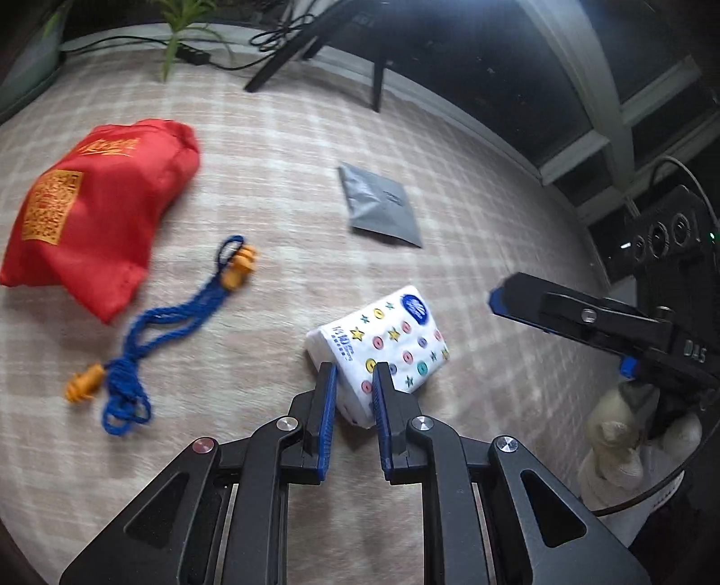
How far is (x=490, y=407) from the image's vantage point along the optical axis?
202mm

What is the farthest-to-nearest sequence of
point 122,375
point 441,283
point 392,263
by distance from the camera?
point 441,283 → point 392,263 → point 122,375

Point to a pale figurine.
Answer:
[617,446]

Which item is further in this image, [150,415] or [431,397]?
[431,397]

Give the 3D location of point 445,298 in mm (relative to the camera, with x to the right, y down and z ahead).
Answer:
(74, -1, 219)

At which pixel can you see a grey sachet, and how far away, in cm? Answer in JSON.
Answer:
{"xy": [380, 205], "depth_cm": 20.0}

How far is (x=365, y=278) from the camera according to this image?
0.185 meters

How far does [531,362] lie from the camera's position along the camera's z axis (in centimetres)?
26.3

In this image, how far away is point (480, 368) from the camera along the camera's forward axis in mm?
212

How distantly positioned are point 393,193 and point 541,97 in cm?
62.1

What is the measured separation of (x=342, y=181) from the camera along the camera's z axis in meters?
0.211

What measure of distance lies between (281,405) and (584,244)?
134.5cm

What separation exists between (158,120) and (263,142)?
0.097 metres

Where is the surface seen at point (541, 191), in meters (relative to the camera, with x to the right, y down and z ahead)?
(0.592, -0.344, 0.687)

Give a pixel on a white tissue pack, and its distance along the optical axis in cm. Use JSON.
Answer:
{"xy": [387, 347], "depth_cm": 13.6}

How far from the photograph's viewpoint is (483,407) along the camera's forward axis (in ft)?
0.649

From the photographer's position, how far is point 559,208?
79.6cm

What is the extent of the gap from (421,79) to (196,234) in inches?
19.82

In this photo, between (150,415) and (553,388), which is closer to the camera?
(150,415)

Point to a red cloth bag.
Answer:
(95, 216)

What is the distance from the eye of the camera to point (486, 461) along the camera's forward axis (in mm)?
64
